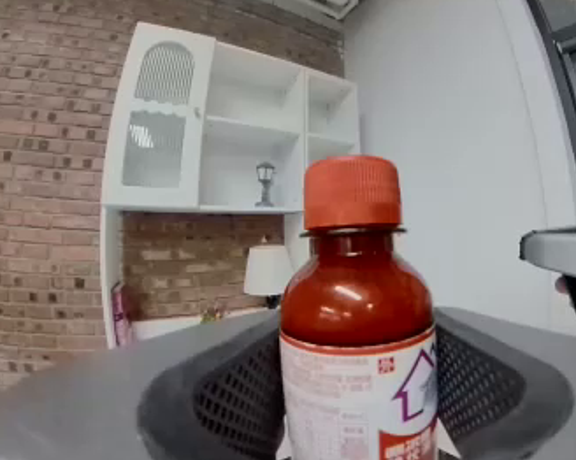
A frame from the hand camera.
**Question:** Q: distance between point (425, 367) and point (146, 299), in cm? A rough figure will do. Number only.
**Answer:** 126

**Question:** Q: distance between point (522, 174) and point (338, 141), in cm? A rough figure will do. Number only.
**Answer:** 79

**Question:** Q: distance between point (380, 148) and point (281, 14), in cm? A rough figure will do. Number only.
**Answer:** 109

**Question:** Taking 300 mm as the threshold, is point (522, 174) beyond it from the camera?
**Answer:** Yes.

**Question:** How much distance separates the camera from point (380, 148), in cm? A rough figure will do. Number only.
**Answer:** 129

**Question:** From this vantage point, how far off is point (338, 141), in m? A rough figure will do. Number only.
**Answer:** 1.15

